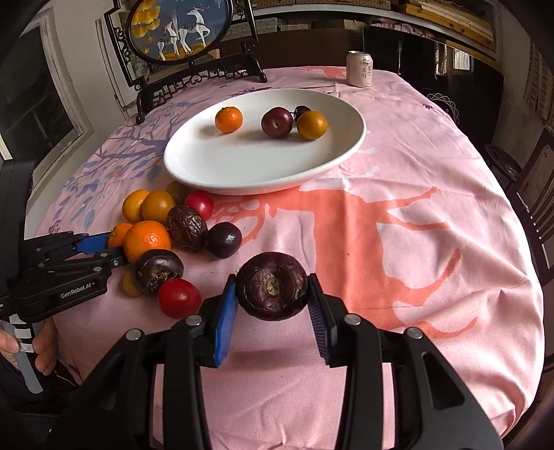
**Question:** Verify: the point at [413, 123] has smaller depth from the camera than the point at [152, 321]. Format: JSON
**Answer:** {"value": false}

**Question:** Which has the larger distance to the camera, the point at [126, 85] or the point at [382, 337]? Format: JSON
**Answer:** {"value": "point at [126, 85]"}

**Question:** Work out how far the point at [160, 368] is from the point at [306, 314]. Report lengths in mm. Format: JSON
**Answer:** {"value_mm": 109}

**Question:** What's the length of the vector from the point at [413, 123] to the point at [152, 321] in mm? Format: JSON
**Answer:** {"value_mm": 423}

